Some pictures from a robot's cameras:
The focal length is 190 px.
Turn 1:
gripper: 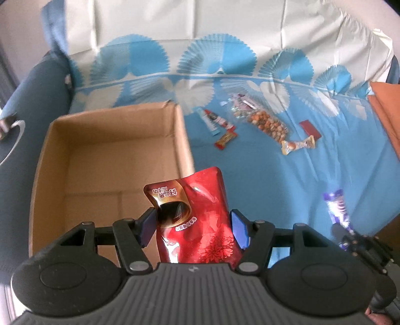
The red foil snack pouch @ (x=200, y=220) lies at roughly 5.7 inches from the camera.
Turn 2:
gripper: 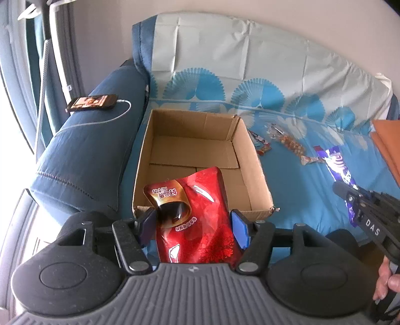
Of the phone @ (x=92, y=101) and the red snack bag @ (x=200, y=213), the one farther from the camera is the phone.
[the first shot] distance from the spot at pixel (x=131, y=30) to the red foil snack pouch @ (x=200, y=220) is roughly 22.6 inches
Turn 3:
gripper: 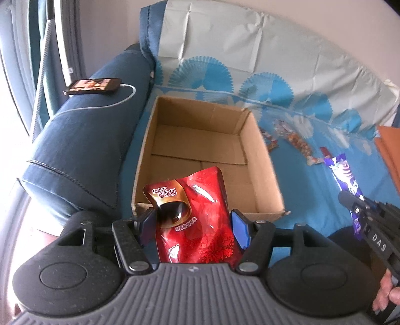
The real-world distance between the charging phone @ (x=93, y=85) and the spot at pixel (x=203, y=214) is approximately 18.4 inches.
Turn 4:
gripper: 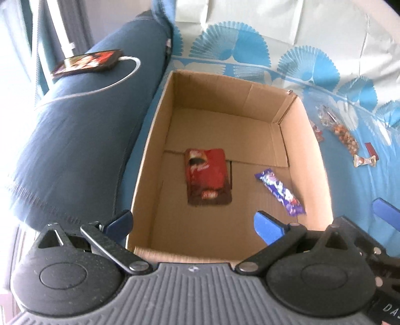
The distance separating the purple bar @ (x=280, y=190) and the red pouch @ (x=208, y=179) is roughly 5.3 inches.
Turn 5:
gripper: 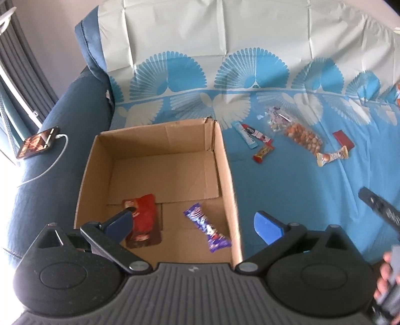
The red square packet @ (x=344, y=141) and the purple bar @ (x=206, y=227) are 20.8 inches apart.
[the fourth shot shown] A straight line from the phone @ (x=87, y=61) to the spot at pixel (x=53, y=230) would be 14.1 inches long.
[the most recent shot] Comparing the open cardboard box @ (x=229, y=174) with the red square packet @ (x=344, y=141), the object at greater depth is the red square packet.
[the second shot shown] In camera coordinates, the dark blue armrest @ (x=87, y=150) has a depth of 14.6 inches.
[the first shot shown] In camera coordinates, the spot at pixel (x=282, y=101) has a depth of 22.8 inches.
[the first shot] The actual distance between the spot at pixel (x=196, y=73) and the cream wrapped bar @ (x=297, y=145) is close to 15.1 inches.
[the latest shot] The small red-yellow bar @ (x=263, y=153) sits 18.5 inches from the camera.
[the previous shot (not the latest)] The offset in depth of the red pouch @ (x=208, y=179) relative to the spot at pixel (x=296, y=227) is 9.6 inches.
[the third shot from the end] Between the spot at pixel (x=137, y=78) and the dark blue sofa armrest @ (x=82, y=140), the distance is 13.8 inches.
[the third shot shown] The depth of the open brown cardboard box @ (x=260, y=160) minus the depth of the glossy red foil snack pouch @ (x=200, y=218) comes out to 12.1 inches.
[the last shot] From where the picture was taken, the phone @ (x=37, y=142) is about 13.8 inches away.
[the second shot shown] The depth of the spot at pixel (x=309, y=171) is 24.3 inches.
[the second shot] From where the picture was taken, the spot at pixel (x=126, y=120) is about 20.5 inches away.
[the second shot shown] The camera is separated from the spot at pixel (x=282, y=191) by 21.5 inches.
